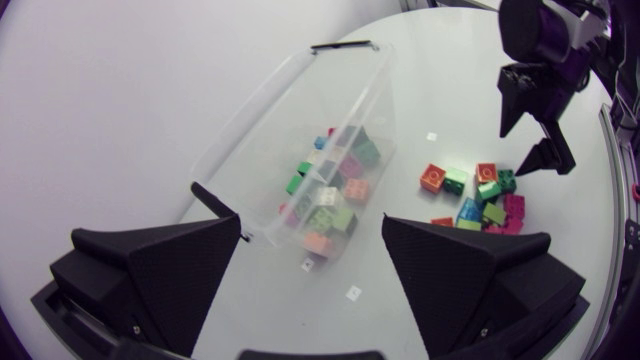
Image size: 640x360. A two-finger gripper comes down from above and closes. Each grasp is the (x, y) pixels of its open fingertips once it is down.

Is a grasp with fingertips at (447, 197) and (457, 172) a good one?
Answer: Yes

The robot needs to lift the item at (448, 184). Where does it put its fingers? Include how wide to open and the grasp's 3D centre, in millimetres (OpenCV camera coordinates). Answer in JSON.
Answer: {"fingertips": [[436, 207], [446, 162]], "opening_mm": 78, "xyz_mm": [192, 30, 290]}

